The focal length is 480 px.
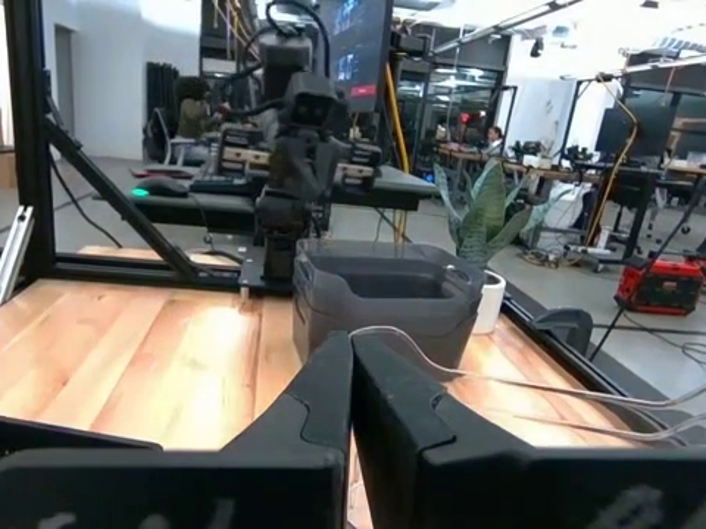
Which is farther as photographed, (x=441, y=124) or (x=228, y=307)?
(x=441, y=124)

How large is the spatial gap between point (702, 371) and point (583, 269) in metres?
1.440

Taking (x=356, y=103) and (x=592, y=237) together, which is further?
(x=592, y=237)

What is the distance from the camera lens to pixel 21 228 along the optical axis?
0.625 meters

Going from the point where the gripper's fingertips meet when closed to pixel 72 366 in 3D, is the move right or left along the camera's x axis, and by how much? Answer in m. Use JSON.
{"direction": "left", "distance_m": 0.292}

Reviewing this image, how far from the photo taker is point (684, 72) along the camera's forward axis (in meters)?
3.986

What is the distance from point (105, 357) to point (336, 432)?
1.695ft

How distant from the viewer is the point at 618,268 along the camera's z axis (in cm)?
382.7

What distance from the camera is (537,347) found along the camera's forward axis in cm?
68.1

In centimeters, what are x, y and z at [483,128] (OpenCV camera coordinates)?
(121.4, -128.3, 461.4)

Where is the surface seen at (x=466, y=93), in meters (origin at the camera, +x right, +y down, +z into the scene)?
(1.065, -1.620, 4.613)

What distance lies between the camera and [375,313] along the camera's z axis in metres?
0.499

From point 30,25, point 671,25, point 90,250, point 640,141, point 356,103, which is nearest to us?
point 30,25

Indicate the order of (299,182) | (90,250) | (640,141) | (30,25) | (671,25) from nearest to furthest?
(299,182), (30,25), (90,250), (640,141), (671,25)

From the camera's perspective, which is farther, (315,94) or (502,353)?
(502,353)

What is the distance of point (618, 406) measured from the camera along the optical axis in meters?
0.552

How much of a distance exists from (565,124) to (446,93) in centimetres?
111.2

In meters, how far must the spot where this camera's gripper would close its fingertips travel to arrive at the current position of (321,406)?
0.040

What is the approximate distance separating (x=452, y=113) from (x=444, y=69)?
1.369 ft

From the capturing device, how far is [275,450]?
0.056 metres

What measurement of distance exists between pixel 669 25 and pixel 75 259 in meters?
5.016

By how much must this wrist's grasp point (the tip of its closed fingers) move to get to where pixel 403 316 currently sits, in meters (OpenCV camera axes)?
(0.051, 0.036, 0.400)

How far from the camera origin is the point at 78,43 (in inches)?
175.84

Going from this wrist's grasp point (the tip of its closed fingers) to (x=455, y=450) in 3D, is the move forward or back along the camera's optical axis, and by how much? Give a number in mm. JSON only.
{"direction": "back", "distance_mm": 50}

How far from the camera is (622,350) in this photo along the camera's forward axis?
8.441 ft

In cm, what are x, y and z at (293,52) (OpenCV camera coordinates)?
(-6.6, -23.3, 51.8)

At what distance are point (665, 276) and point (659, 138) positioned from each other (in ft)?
3.707
